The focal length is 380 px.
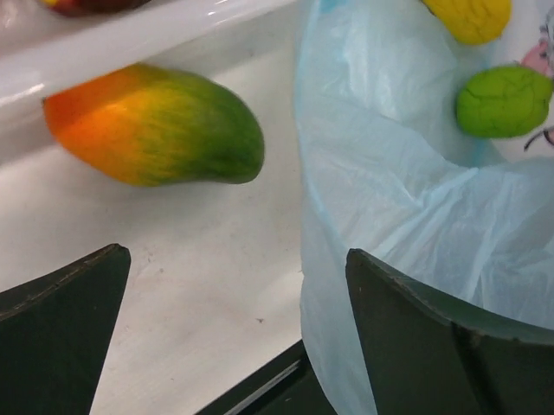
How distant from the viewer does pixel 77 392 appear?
103mm

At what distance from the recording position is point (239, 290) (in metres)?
0.274

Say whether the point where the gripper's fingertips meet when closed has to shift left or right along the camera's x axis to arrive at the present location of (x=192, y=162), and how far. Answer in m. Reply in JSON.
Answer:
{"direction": "left", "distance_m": 0.026}

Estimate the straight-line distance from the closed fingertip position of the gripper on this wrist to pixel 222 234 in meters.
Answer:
0.115

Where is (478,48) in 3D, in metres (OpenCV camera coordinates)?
(0.197, -0.156, 0.383)

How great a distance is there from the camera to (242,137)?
0.201 m

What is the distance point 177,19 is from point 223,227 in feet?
0.486

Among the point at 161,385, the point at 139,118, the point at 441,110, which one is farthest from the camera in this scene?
the point at 441,110

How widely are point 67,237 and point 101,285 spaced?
0.109 metres

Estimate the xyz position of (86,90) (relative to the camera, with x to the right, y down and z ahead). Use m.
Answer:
(-0.085, -0.052, 0.161)

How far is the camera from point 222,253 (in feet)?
0.861

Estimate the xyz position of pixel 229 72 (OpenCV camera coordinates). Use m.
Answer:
(-0.032, -0.090, 0.248)

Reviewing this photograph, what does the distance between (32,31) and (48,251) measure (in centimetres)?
11.7

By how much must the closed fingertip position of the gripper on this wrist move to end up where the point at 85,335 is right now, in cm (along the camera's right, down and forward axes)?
(-4.1, 2.0, -4.1)

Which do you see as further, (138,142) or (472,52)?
(472,52)

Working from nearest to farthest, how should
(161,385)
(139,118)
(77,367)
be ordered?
(77,367), (139,118), (161,385)

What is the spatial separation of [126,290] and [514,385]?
0.217 m

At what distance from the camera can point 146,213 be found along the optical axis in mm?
230

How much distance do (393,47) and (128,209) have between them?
24.9cm

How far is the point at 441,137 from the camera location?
36.0 centimetres

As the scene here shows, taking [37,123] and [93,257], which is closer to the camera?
[93,257]

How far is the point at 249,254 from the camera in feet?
0.901

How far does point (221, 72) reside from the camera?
0.803 ft

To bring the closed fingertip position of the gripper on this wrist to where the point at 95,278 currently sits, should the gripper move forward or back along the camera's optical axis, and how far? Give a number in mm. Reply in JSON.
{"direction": "back", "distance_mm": 33}

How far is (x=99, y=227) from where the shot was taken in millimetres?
216

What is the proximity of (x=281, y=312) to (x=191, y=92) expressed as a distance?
0.187 m

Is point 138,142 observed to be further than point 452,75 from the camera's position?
No
